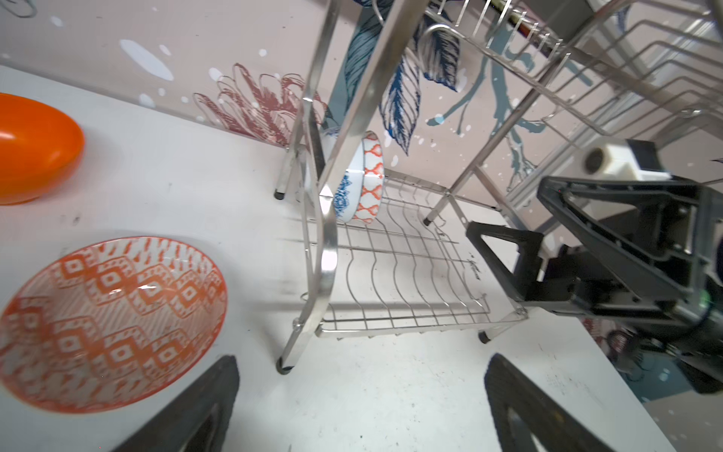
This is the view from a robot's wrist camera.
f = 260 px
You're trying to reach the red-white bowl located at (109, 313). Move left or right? left
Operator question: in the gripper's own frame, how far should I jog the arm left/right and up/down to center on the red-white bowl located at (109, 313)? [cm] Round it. 20 cm left; 7 cm down
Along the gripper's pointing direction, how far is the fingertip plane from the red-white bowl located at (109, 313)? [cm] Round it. approximately 9 cm
